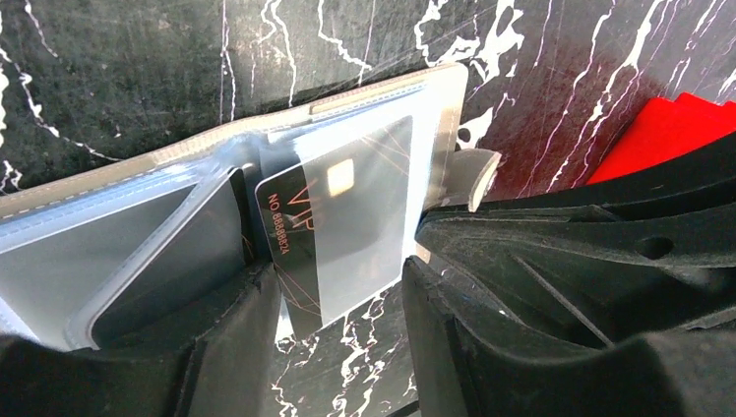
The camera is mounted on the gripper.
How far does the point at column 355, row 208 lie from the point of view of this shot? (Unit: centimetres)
14.2 cm
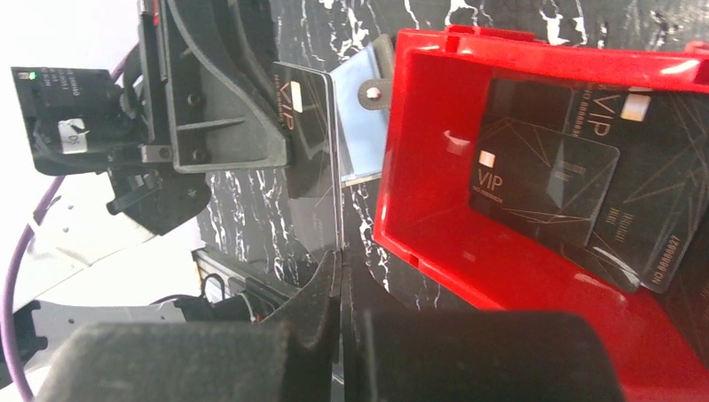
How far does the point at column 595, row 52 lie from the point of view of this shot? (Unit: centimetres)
12.7 cm
